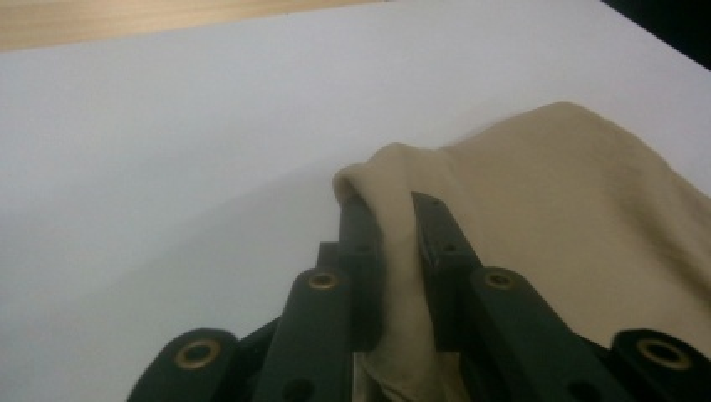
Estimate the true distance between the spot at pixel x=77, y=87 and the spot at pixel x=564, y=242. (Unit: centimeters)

roughly 26.4 cm

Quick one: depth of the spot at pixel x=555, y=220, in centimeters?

roughly 19.8 cm

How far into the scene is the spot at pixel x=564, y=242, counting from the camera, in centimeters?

roughly 19.0 cm

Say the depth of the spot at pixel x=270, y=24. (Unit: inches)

roughly 10.0 in

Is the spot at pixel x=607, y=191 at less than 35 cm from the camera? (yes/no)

yes

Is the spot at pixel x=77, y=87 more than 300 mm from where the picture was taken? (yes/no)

no

